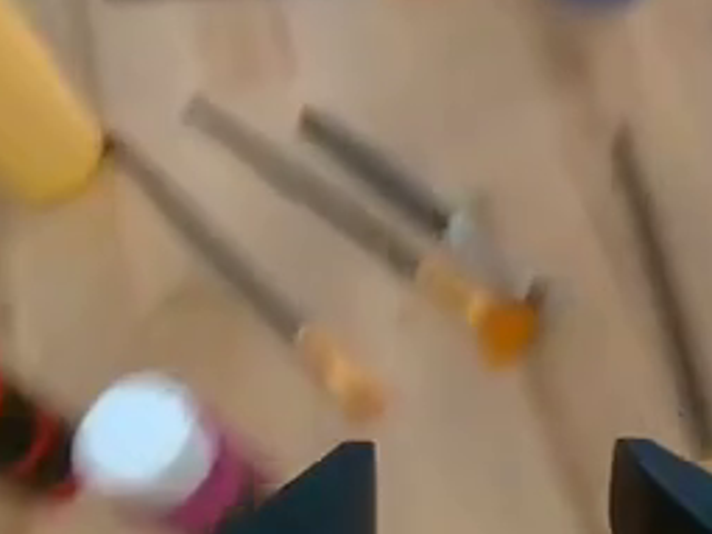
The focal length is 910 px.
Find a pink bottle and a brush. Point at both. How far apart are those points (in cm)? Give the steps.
Pink bottle: pixel (141, 451), depth ≈ 21.0 cm
Brush: pixel (353, 230), depth ≈ 34.6 cm
Gap in the image plane ≈ 7.6 cm
Depth gap = 34.6 - 21.0 = 13.6 cm
Distance = sqrt(gap in the image plane^2 + depth gap^2) = sqrt(7.6^2 + 13.6^2) = 15.6 cm
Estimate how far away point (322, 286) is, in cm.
33.7
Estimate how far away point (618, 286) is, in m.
0.323
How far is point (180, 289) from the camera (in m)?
0.345
